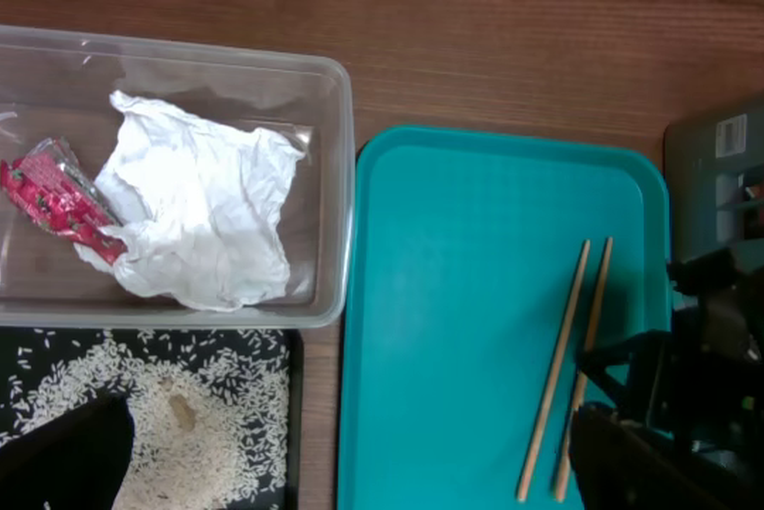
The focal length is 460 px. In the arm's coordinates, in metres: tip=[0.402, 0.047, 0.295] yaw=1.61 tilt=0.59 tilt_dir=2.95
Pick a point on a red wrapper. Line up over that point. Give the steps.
Red wrapper: pixel (48, 189)
Going straight down, the gripper lands at: (299, 338)
Error right in the picture: about -0.192 m
Error up in the picture: about 0.112 m
Picture right, in the arm's axes = (cos(yaw), sin(yaw)) = (cos(1.61), sin(1.61)) = (-0.039, 0.999)
Picture up, in the arm's axes = (-sin(yaw), cos(yaw)) = (-0.999, -0.039)
Move = error right * picture right + error up * picture up = -0.192 * (-0.039, 0.999) + 0.112 * (-0.999, -0.039) = (-0.104, -0.196) m
New position = tip + move = (0.402, 0.047) + (-0.104, -0.196) = (0.298, -0.149) m
Distance to move = sqrt((-0.104)^2 + (-0.196)^2) = 0.222 m
Lined up before moving (within 0.02 m)? 0.222 >= 0.02, so no
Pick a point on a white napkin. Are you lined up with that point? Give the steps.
White napkin: pixel (193, 182)
Going straight down, the gripper lands at: (299, 338)
Error right in the picture: about -0.089 m
Error up in the picture: about 0.126 m
Picture right, in the arm's axes = (cos(yaw), sin(yaw)) = (cos(1.61), sin(1.61)) = (-0.039, 0.999)
Picture up, in the arm's axes = (-sin(yaw), cos(yaw)) = (-0.999, -0.039)
Move = error right * picture right + error up * picture up = -0.089 * (-0.039, 0.999) + 0.126 * (-0.999, -0.039) = (-0.122, -0.094) m
New position = tip + move = (0.402, 0.047) + (-0.122, -0.094) = (0.280, -0.047) m
Distance to move = sqrt((-0.122)^2 + (-0.094)^2) = 0.154 m
Lined up (within 0.02 m)? 0.154 >= 0.02, so no
